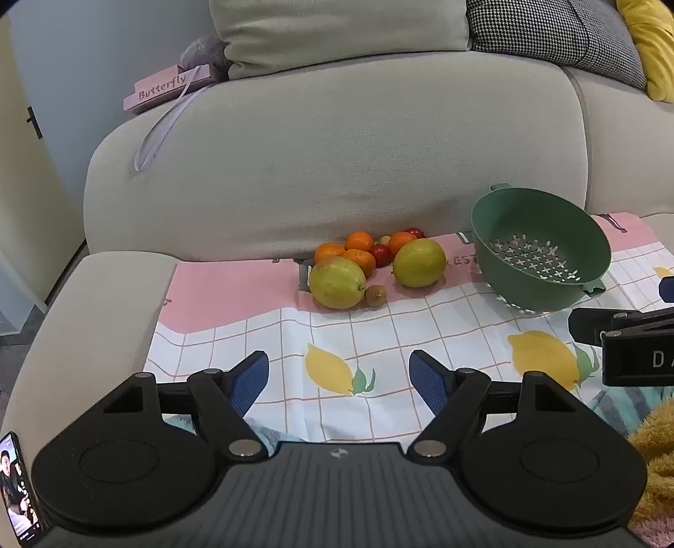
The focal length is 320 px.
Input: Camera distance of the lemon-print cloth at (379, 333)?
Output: About 34.8 cm.
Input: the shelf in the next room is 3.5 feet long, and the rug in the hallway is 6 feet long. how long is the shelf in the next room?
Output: 3.5 feet
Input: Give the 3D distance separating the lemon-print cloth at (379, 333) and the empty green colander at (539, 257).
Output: About 26.3 cm.
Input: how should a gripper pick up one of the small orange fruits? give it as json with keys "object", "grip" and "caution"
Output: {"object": "small orange fruit", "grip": "close gently around the middle from both sides", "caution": "don't squeeze hard, it could bruise or roll away"}
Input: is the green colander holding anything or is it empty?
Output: the green colander looks empty.
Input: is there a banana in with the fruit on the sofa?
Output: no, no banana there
